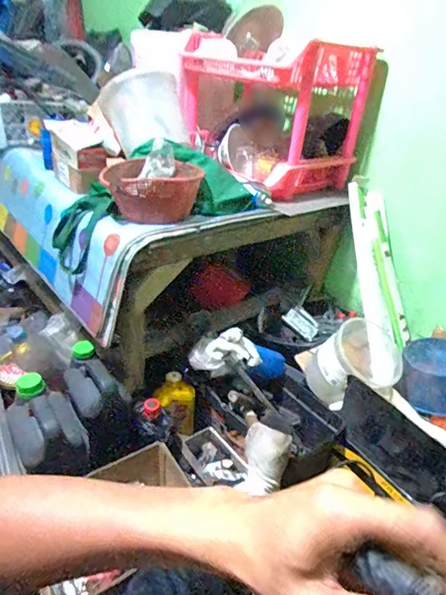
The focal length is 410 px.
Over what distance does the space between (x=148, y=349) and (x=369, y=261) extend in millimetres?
613

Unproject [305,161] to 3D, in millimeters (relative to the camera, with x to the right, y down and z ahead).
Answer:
(208, -345, 1030)

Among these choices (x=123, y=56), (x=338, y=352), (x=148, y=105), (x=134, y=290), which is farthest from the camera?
(x=123, y=56)

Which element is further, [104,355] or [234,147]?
[234,147]

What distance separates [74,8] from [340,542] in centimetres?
227.9

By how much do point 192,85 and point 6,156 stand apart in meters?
0.568

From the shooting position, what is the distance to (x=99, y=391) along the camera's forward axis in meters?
0.849

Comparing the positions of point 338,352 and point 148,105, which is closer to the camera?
point 338,352

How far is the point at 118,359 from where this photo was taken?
0.888 metres

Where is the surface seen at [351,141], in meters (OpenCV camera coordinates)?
(0.340, -0.412, 1.073)

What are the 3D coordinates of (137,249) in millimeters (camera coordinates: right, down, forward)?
(-162, -91, 772)

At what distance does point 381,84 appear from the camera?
40.29 inches

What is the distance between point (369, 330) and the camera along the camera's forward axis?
106.0cm

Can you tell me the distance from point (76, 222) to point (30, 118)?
60.3 centimetres

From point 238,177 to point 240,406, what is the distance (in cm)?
53.6

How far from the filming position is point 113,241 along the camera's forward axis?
80.8 centimetres

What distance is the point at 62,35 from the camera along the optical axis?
70.51 inches

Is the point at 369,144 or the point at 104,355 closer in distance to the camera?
the point at 104,355

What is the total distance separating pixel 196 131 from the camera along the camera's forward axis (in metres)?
1.190

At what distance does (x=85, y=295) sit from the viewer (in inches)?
34.95

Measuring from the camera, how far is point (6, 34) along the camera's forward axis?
5.121ft

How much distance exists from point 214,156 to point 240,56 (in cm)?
25.3

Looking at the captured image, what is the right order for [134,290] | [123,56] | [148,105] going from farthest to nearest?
[123,56], [148,105], [134,290]
